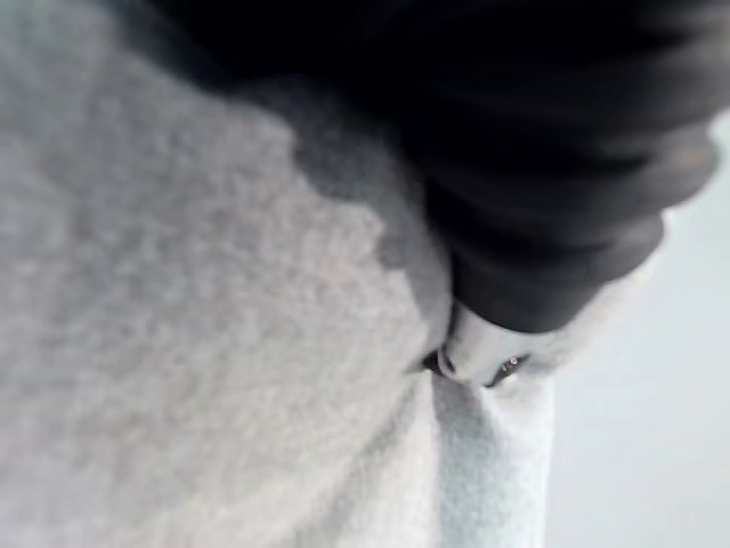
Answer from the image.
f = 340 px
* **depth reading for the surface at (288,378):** 2.8 inches
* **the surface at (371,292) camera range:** 3.0 inches
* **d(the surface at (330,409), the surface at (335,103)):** 2.5 inches
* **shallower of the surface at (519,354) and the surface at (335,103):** the surface at (335,103)
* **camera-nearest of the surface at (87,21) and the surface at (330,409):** the surface at (87,21)
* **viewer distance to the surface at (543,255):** 2.5 inches
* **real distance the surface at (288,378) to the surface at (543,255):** 2.1 inches
